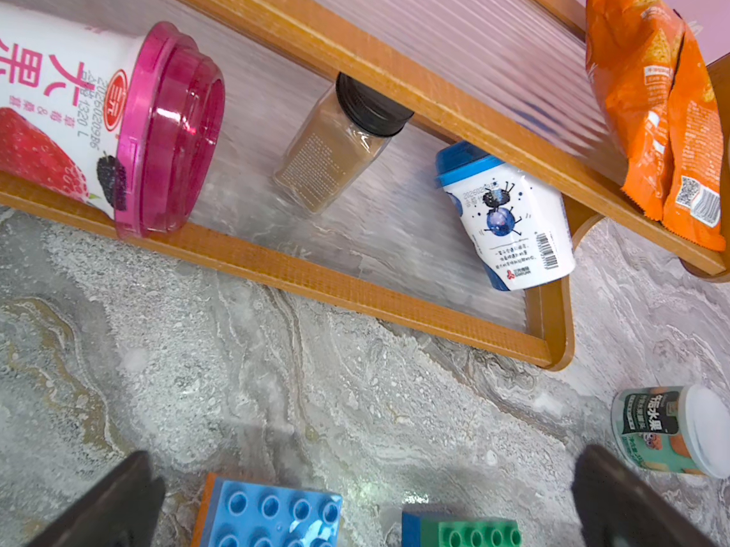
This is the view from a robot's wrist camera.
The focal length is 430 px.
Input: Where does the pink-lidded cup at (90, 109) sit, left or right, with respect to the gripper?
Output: Left
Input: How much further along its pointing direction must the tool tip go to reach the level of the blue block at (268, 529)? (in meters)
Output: About 0.058 m
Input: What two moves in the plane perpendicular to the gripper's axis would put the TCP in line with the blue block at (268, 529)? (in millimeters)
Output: Left: 47 mm, then down: 125 mm
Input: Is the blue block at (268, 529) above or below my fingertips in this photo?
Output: Below
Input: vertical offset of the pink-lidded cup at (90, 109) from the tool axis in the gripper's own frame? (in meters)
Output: Up: 0.048 m
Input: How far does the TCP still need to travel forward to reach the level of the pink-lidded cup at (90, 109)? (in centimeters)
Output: About 11.4 cm
